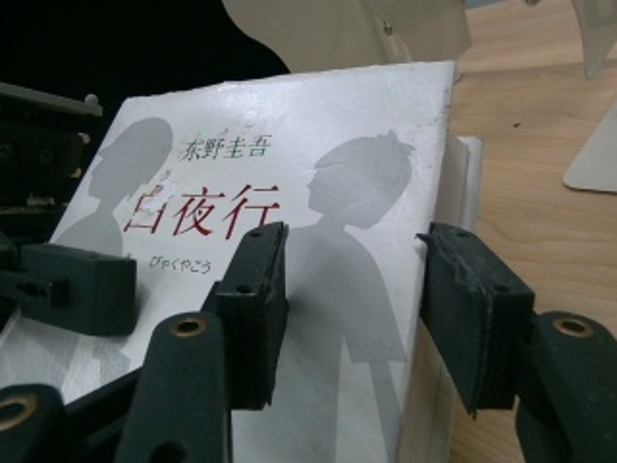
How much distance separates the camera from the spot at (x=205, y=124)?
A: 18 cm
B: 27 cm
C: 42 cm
A: 18 cm
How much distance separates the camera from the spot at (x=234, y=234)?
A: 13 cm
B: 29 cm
A: 13 cm
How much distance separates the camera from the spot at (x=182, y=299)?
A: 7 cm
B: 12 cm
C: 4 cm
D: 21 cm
B: 12 cm
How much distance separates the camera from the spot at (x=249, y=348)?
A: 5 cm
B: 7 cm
B: 7 cm
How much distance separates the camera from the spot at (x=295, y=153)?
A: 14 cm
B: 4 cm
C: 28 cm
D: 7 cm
A: 14 cm
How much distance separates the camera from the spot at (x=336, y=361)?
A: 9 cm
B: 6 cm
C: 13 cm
A: 9 cm
